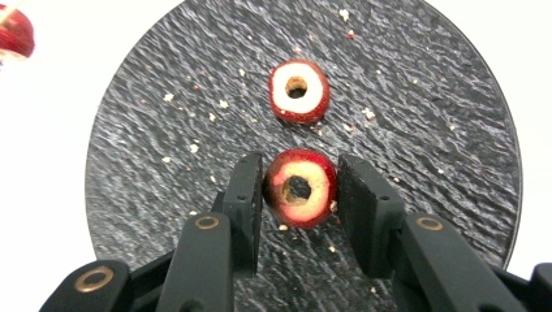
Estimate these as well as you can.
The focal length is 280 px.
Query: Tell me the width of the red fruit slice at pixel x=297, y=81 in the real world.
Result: About 2.7cm.
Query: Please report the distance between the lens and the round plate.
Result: About 13.4cm.
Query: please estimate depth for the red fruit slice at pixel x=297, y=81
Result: About 13.5cm.
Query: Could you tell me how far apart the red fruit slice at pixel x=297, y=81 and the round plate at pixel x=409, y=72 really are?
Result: About 5.3cm.
